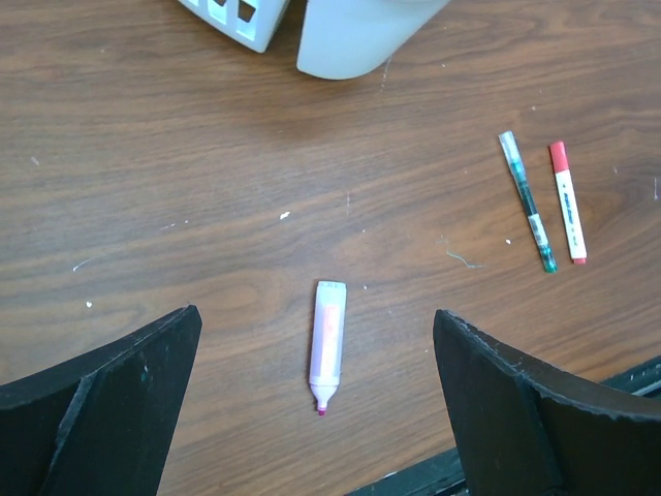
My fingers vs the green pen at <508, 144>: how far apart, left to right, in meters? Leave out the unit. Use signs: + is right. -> +0.174
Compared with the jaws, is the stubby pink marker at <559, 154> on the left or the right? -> right
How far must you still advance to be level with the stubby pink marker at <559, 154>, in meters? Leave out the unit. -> 0.251
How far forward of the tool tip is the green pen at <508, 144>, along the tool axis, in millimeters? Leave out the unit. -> 249
